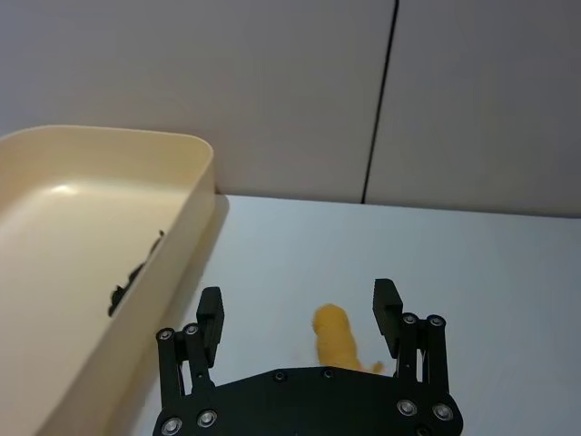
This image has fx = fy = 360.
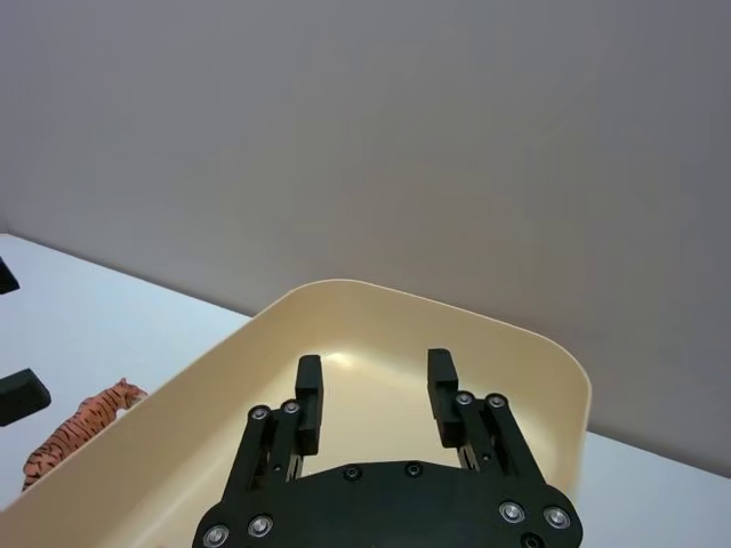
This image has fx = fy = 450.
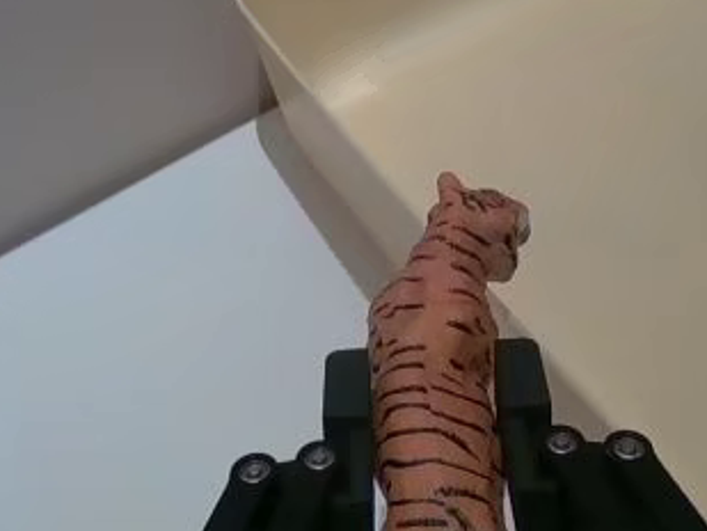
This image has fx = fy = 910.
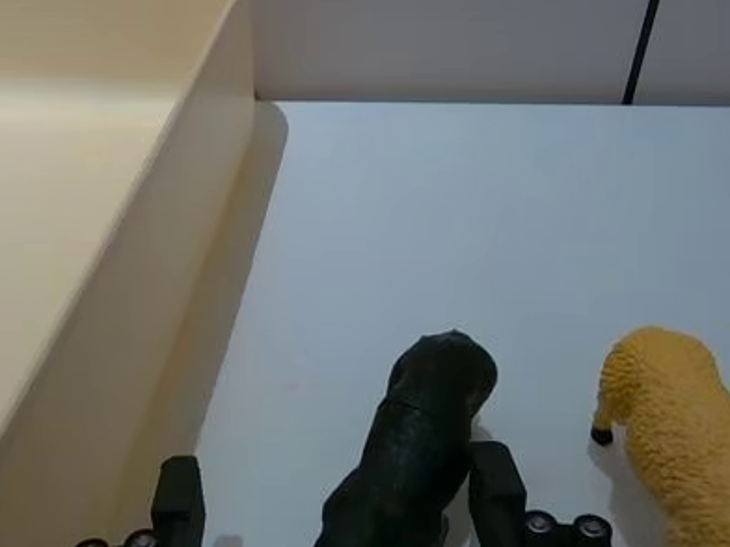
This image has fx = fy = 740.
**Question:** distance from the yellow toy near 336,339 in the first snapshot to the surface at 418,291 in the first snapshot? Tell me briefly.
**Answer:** 13.6 cm or so.

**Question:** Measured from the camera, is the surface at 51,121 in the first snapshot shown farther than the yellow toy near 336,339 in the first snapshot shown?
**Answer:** yes

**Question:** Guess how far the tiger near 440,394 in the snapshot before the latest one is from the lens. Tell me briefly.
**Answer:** About 15.9 cm from the camera.

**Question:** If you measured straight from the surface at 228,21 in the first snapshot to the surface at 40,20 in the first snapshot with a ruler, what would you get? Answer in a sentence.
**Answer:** It's about 18.3 cm.

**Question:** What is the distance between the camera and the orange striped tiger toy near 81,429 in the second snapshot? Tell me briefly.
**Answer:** 30.5 cm, roughly.

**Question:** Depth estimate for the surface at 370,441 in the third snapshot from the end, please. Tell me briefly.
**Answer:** Depth: 34.4 cm.

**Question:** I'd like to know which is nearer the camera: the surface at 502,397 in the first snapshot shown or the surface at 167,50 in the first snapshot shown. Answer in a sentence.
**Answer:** That's the surface at 502,397 in the first snapshot shown.

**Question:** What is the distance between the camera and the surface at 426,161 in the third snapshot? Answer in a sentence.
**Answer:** It's roughly 34.7 cm from the lens.

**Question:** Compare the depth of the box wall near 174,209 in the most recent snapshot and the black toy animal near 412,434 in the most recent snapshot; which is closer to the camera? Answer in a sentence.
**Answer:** The black toy animal is in front.

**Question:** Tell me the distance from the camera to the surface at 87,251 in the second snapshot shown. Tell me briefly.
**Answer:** 59.5 cm from the camera.

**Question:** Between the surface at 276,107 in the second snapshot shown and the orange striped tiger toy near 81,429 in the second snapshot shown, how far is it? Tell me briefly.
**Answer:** Looks like 26.8 cm.

